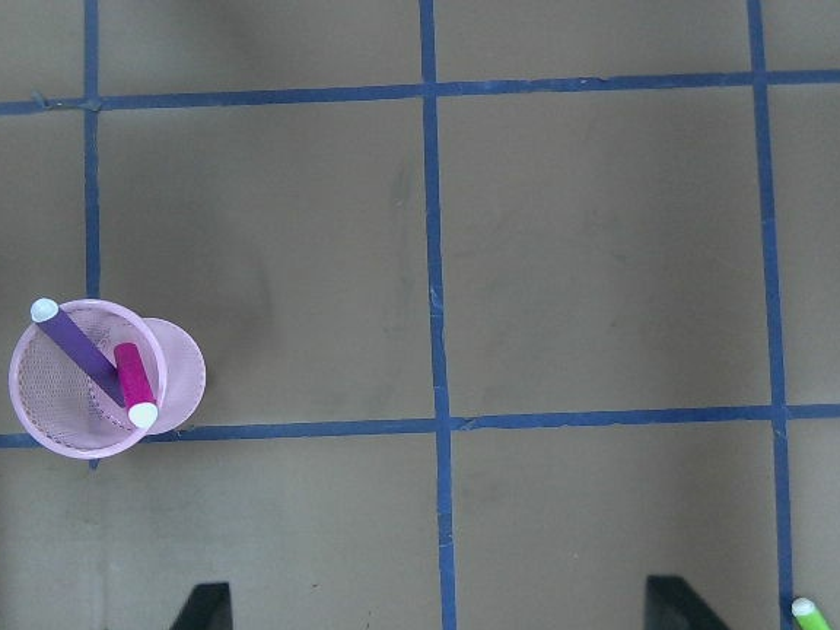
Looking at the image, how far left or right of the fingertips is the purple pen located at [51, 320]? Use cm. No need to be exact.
left by 18 cm
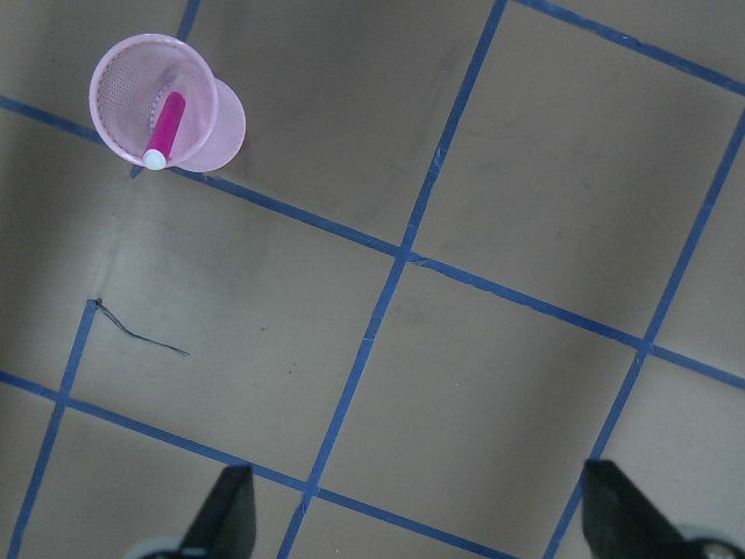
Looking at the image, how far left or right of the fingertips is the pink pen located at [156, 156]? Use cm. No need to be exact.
left by 16 cm
